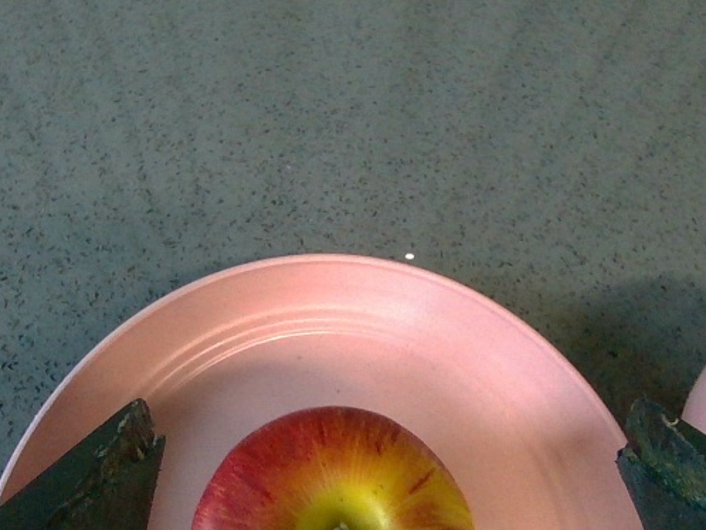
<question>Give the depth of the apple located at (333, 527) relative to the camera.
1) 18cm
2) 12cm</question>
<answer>2</answer>
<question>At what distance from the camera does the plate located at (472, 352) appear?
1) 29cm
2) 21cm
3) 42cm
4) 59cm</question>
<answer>2</answer>
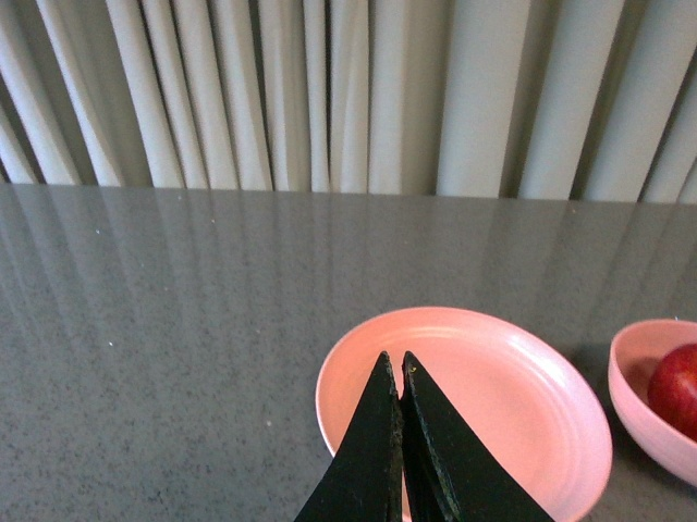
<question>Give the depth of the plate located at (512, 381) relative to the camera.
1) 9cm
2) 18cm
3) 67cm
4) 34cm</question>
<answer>4</answer>
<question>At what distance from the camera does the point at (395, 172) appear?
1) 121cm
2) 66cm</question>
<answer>2</answer>
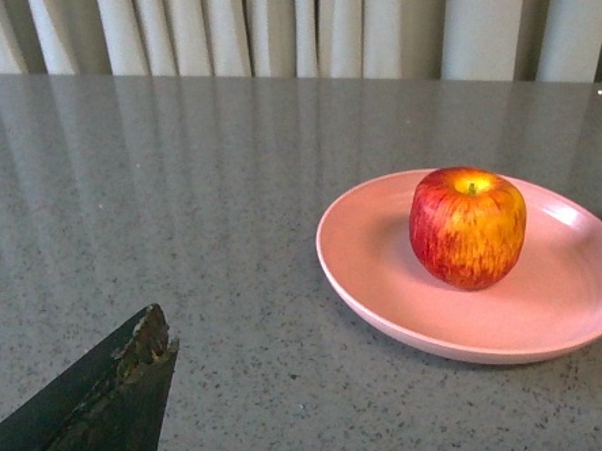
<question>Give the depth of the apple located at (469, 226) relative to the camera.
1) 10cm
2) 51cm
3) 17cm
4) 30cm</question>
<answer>4</answer>
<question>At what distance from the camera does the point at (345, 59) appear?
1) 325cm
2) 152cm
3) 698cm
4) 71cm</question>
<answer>4</answer>
